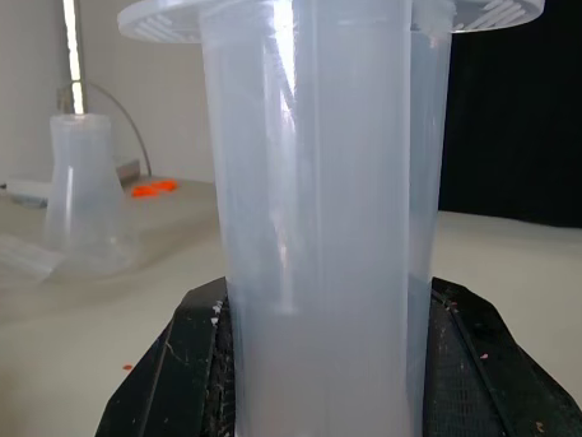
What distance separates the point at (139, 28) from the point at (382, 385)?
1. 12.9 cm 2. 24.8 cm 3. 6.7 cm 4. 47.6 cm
3. 6.7 cm
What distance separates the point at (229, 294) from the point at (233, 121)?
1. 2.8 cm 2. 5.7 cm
1. 2.8 cm
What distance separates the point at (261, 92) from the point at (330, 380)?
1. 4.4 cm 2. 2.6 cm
1. 4.4 cm
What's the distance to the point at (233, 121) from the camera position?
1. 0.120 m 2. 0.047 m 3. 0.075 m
3. 0.075 m
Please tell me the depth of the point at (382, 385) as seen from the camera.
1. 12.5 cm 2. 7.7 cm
2. 7.7 cm
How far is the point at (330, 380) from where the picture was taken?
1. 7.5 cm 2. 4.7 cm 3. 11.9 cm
1. 7.5 cm
